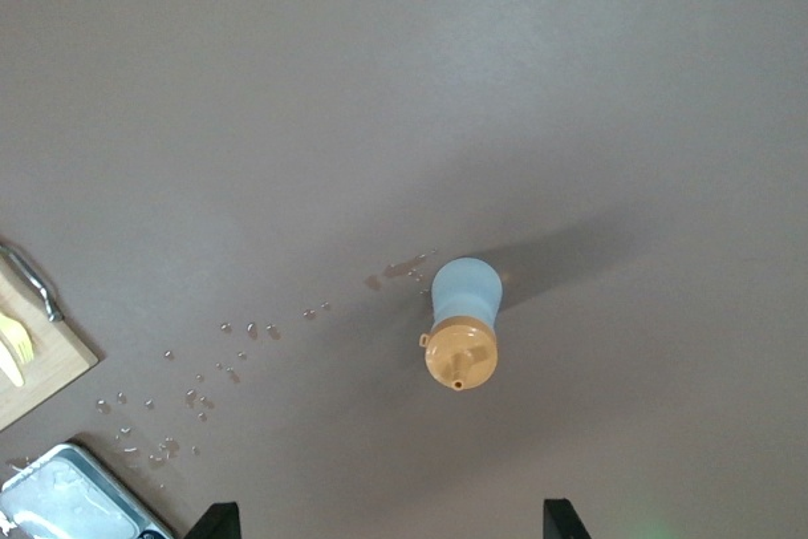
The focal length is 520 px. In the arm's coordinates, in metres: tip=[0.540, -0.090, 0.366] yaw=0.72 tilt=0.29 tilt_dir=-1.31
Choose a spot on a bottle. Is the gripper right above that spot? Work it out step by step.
Bottle: at (463, 325)
Spot straight below the gripper: (461, 242)
Offset right in the picture ≈ 0.012 m
Offset up in the picture ≈ -0.025 m
Picture right, in the arm's axes = (cos(yaw), sin(yaw)) = (cos(0.72), sin(0.72)) = (0.752, 0.659)
Picture up, in the arm's axes = (-sin(yaw), cos(yaw)) = (-0.659, 0.752)
Move = offset right × picture right + offset up × picture up = 0.012 × (0.752, 0.659) + (-0.025) × (-0.659, 0.752) = (0.025, -0.011) m
Target = tip + move = (0.540, -0.090) + (0.025, -0.011) = (0.565, -0.101) m
Length of the move = √(0.025² + (-0.011)²) = 0.027 m
Lined up (within 0.02 m)? 0.027 ≥ 0.02, so no
